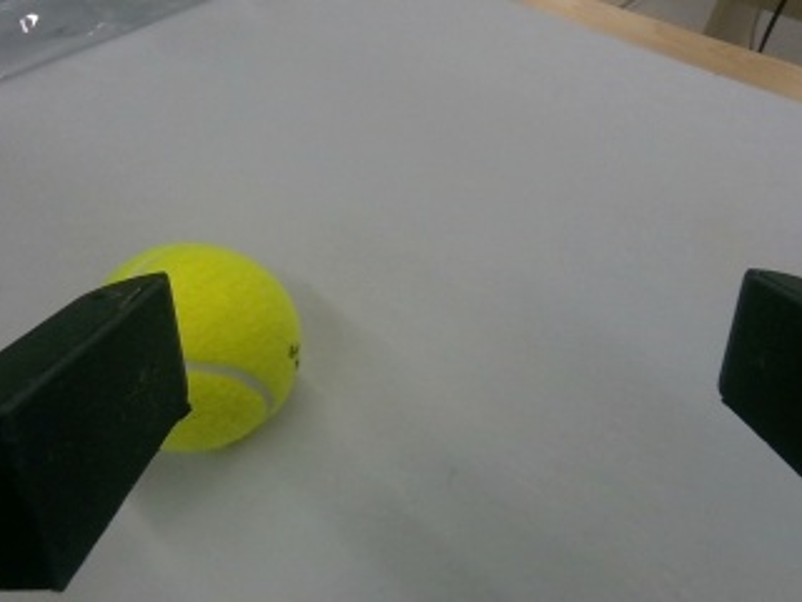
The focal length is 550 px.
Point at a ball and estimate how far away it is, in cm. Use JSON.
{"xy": [221, 344], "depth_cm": 15.0}
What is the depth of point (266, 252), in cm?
25.0
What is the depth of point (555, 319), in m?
0.23
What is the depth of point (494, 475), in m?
0.19
